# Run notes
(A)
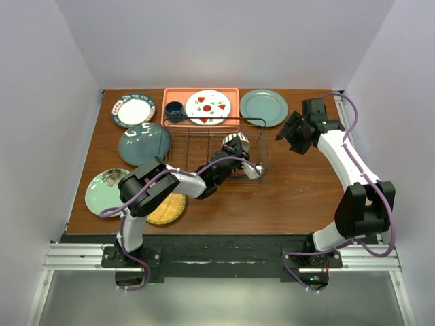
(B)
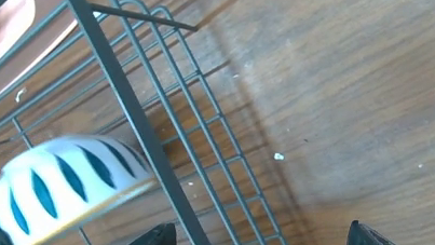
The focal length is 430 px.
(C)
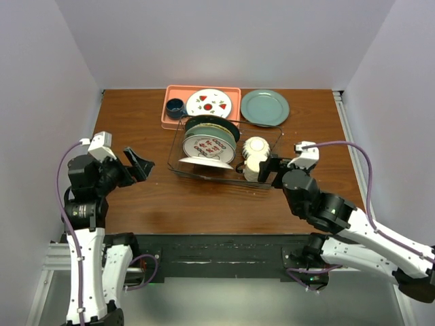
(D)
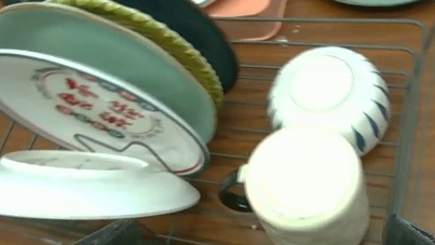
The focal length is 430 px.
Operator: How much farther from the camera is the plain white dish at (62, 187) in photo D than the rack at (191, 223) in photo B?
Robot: 9.3 cm
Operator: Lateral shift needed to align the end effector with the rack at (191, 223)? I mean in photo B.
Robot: Left by 3.3 cm
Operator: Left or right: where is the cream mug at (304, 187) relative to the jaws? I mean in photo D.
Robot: Right
